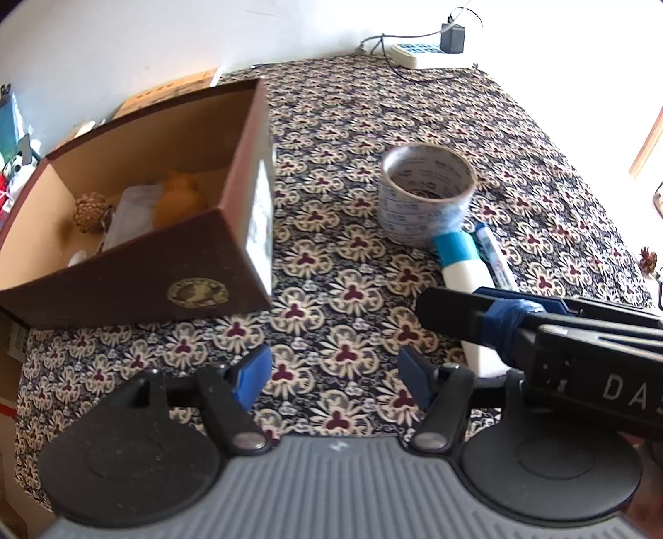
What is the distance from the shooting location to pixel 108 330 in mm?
228

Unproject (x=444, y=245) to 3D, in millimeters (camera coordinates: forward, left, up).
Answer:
(242, -84, 25)

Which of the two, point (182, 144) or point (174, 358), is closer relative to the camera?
point (174, 358)

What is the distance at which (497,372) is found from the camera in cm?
19.1

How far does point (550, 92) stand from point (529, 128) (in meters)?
0.477

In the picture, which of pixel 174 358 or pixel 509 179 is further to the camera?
pixel 509 179

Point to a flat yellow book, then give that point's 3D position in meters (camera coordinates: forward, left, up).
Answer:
(165, 93), at (0.479, 0.363, 0.376)

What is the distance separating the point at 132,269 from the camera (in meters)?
0.154

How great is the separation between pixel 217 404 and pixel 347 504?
4.4cm

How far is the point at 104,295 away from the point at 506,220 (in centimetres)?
35.9

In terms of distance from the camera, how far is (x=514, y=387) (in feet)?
0.267

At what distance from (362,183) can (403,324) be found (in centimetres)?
15.9

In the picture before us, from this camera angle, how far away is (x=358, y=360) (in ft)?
0.706

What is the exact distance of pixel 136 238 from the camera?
0.138 m

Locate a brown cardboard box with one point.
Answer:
(136, 265)

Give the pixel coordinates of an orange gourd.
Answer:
(180, 201)

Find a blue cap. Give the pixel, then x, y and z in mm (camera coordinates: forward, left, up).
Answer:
[456,247], at (237, -92, 22)

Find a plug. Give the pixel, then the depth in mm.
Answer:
(418, 47), 482 mm

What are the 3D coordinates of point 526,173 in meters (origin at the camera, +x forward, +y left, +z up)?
(0.318, -0.229, 0.127)

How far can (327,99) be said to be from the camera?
16.38 inches

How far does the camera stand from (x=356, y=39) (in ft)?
1.691

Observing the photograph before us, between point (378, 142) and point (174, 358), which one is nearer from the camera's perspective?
point (174, 358)

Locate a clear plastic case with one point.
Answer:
(128,215)
